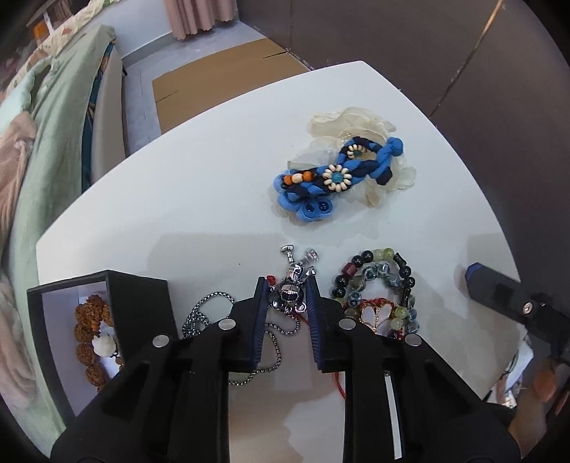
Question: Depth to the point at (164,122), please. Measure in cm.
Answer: 70.9 cm

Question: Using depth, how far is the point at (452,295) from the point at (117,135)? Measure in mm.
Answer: 877 mm

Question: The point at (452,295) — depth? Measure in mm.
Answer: 123 mm

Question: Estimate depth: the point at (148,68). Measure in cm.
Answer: 84.6 cm

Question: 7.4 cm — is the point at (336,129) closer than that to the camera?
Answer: No

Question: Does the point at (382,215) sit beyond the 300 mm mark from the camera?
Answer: No

